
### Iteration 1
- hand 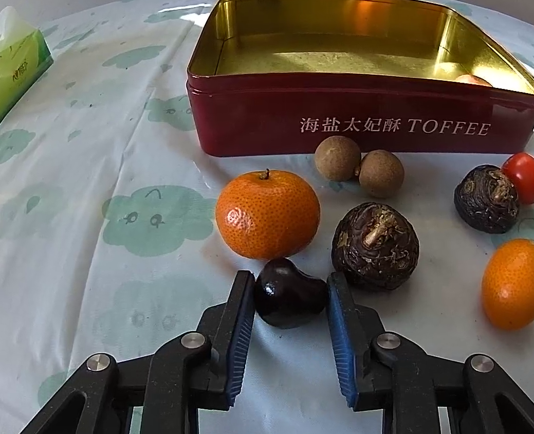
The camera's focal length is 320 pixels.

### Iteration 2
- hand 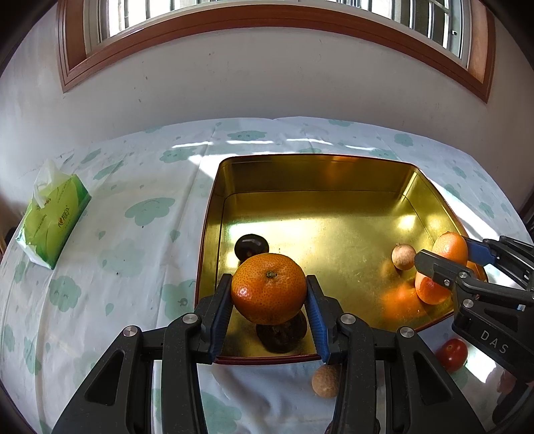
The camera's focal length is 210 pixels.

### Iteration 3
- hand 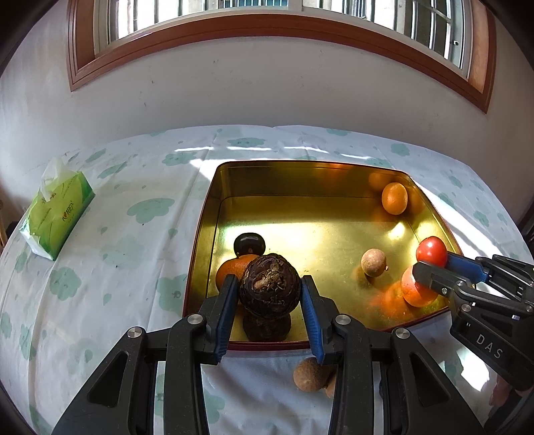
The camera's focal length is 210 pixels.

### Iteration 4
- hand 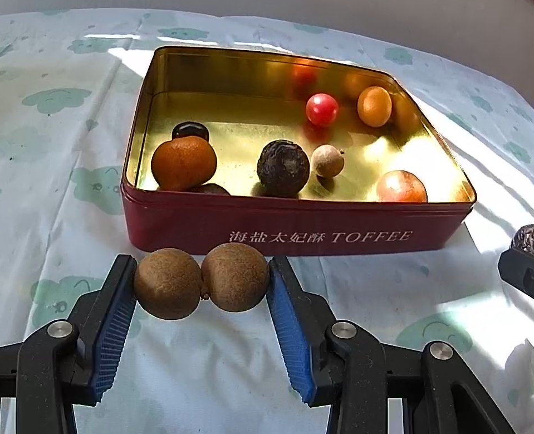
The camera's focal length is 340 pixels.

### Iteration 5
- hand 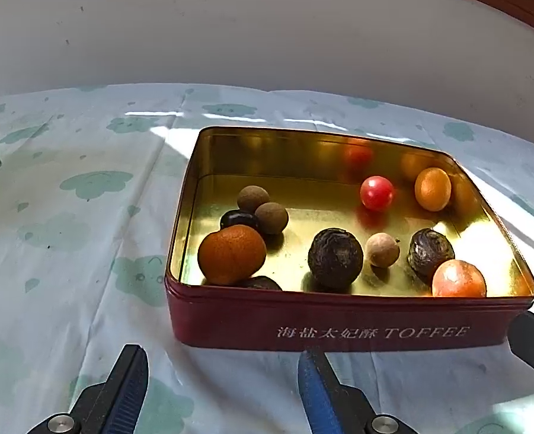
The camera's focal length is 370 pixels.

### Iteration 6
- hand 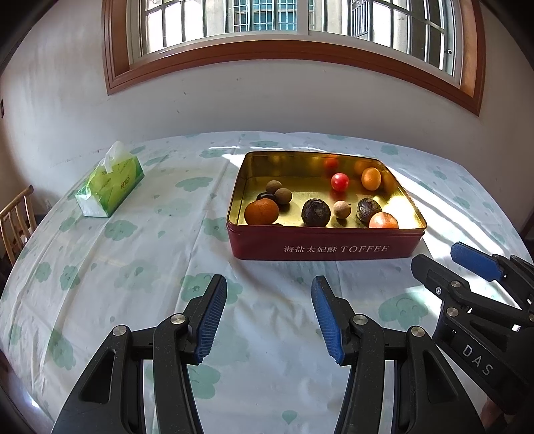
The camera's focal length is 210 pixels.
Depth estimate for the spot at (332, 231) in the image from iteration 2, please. 196mm.
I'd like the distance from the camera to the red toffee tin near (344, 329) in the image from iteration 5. 185mm.
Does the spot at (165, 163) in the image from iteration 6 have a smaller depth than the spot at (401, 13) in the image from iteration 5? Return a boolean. True
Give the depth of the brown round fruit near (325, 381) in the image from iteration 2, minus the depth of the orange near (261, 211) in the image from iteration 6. -141mm.
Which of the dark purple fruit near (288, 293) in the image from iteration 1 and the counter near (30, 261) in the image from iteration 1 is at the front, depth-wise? The dark purple fruit.
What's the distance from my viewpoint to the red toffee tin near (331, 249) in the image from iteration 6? 209mm.
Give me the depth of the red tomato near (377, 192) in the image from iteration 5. 296mm.
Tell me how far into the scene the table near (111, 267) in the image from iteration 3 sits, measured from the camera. 168mm.
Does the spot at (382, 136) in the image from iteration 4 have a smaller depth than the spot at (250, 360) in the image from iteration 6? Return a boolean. False
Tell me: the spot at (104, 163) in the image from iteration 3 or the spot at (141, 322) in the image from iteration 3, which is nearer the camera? The spot at (141, 322) in the image from iteration 3.
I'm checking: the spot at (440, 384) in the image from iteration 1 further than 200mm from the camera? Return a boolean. False
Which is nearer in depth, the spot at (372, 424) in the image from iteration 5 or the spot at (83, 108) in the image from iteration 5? The spot at (372, 424) in the image from iteration 5.
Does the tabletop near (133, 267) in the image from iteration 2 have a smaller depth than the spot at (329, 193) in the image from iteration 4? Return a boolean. True
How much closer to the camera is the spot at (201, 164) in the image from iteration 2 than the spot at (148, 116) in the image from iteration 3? 204mm.
